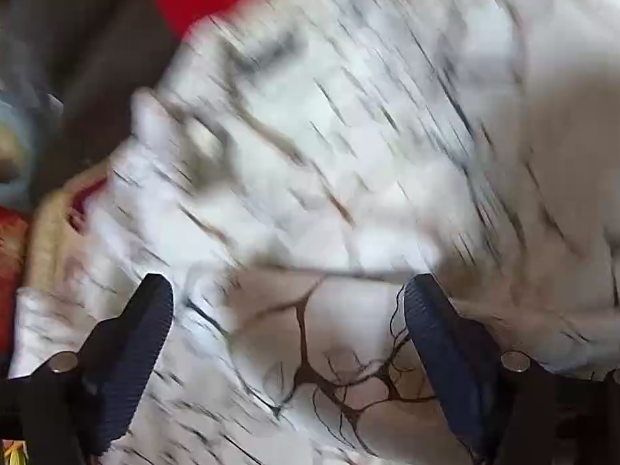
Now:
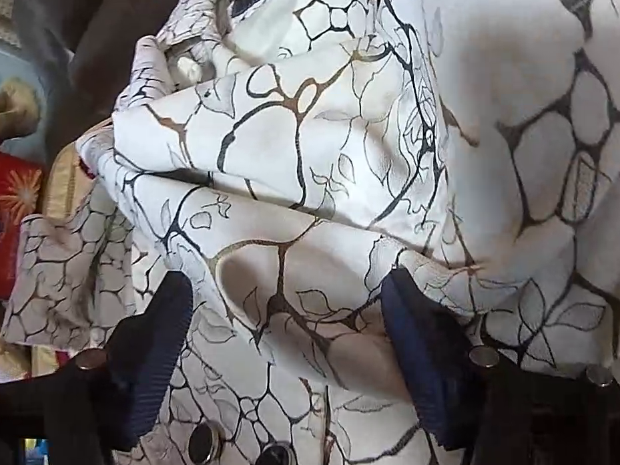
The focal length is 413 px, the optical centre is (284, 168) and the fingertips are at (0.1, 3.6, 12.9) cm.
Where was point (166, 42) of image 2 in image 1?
[174, 107]
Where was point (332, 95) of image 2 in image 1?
[378, 186]
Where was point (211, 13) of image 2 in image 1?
[220, 78]
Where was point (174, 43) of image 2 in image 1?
[183, 110]
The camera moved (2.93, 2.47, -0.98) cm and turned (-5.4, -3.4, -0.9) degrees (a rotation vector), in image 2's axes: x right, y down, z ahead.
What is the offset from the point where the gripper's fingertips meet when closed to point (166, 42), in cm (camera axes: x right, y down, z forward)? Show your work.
Same point in image 1: (174, 107)
Lens distortion: too large to triangulate
Depth by eye ~ 32.7 cm
Right of the camera ~ -9.9 cm
Down from the camera ~ -10.6 cm
From the fingertips = (right, down, depth) - fingertips = (-9.9, -10.6, 32.7) - (0.1, 3.6, 12.9) = (-10.0, -14.2, 19.8) cm
If I closed now, would that point be between the fingertips? no
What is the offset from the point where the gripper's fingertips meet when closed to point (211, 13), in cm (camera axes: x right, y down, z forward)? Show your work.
Same point in image 1: (220, 78)
Lens distortion: too large to triangulate
Depth by eye ~ 32.0 cm
Right of the camera ~ -6.0 cm
Down from the camera ~ -12.8 cm
From the fingertips = (right, down, depth) - fingertips = (-6.0, -12.8, 32.0) - (0.1, 3.6, 12.9) = (-6.1, -16.4, 19.1) cm
If I closed now, would that point be between the fingertips? no
